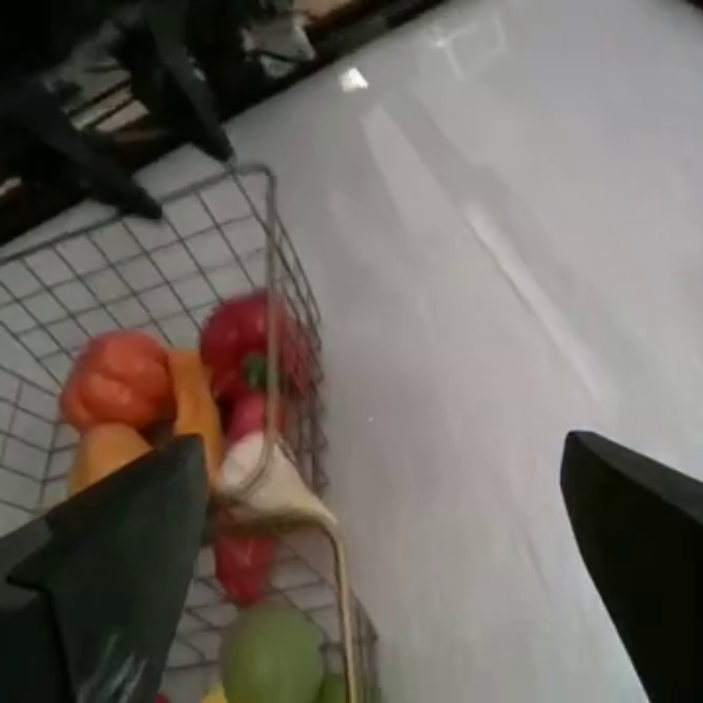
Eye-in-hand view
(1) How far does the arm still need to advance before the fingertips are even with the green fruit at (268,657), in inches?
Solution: Approx. 5 inches
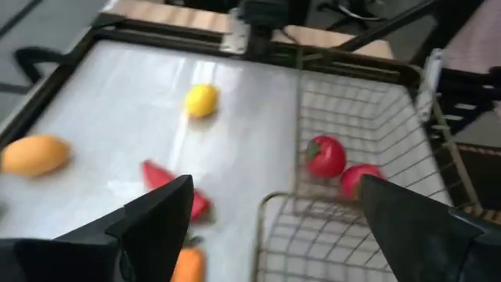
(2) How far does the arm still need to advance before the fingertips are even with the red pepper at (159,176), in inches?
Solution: Approx. 9 inches
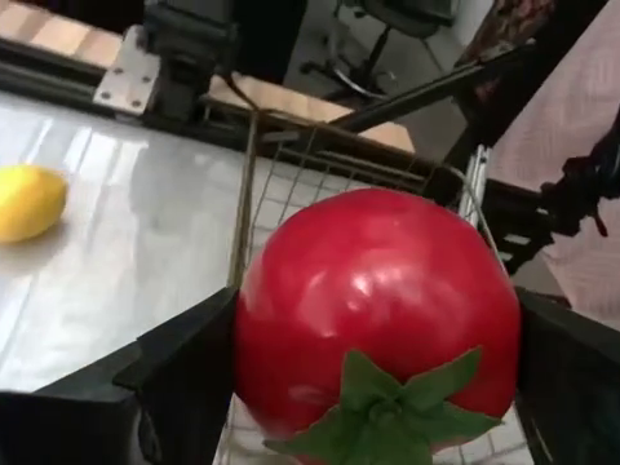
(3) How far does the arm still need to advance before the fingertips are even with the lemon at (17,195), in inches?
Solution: Approx. 8 inches
